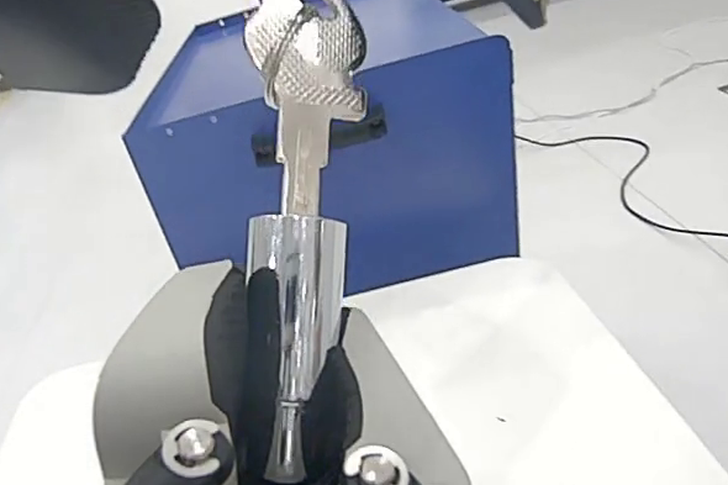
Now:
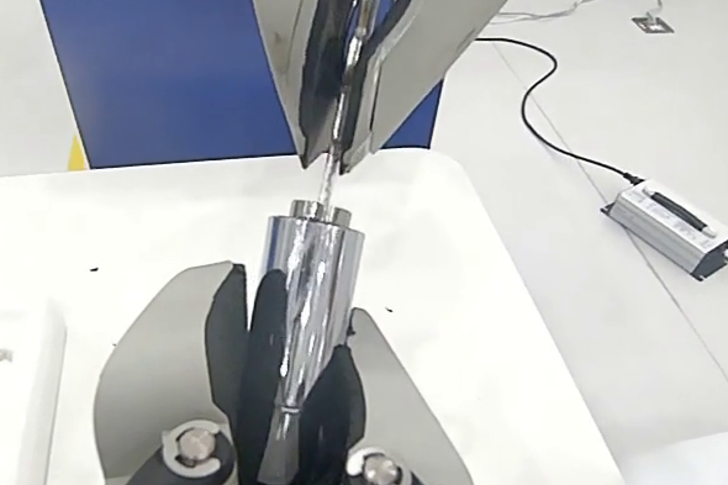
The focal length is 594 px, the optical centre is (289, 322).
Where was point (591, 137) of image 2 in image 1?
[705, 210]
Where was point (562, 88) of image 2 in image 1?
[660, 169]
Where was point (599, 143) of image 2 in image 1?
[715, 215]
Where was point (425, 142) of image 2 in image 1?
[513, 251]
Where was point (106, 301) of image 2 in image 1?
hidden
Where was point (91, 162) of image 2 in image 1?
hidden
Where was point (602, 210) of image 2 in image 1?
out of view
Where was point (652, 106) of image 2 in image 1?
out of view
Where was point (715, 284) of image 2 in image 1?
out of view
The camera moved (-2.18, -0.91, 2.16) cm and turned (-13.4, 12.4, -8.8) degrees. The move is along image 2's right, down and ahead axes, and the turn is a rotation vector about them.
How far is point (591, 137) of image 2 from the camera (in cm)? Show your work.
Match in image 1: (705, 210)
Lens distortion: too large to triangulate
Depth ≈ 170.0 cm
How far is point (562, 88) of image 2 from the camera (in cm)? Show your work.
Match in image 1: (660, 169)
Lens distortion: too large to triangulate
Depth ≈ 186.9 cm
